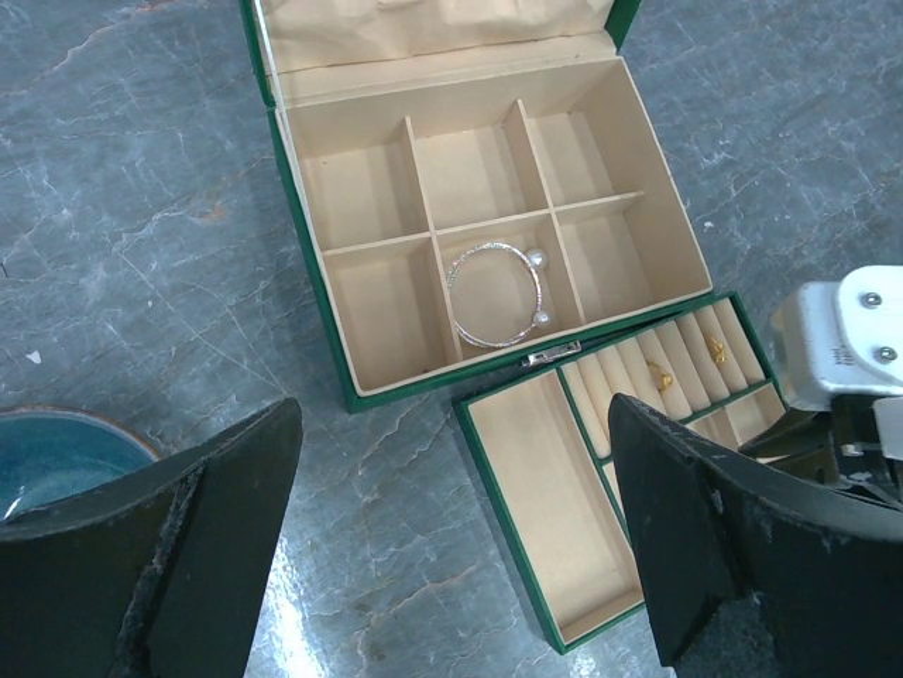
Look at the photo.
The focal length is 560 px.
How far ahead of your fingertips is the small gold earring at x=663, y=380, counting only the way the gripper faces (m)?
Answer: 0.127 m
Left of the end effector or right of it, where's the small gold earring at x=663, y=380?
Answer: right
